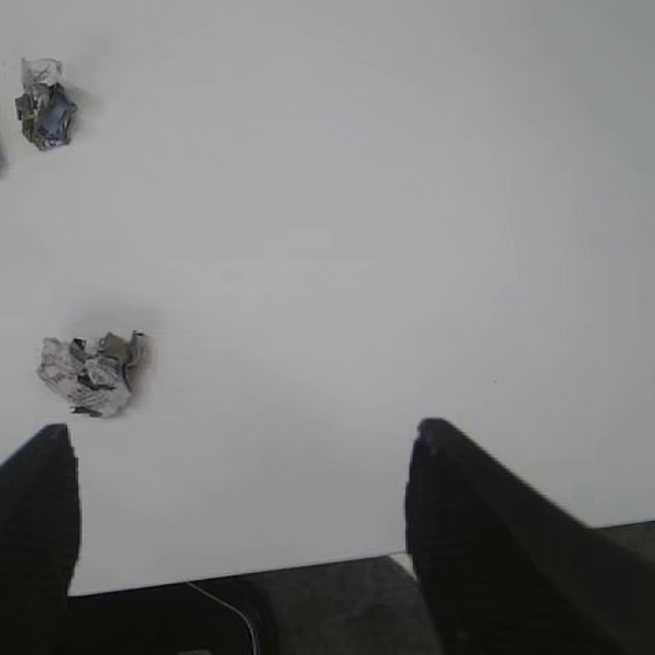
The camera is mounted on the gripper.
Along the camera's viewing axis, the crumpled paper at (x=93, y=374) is 31.7 centimeters out.
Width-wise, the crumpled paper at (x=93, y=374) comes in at 4.4 centimeters.
